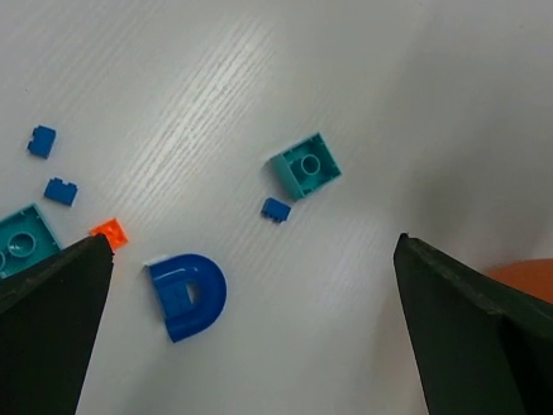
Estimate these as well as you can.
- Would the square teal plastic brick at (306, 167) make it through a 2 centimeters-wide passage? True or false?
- False
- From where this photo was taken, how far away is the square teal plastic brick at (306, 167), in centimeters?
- 32.3 centimeters
